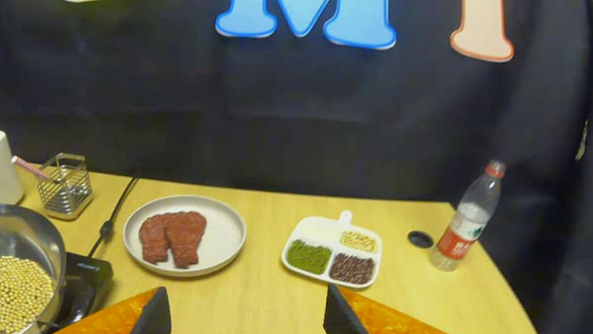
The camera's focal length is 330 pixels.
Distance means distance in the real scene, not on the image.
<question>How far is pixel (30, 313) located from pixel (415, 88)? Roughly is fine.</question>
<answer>roughly 77 centimetres</answer>
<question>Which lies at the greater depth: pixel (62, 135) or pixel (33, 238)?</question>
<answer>pixel (62, 135)</answer>
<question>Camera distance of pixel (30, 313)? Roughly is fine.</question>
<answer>roughly 23 centimetres</answer>
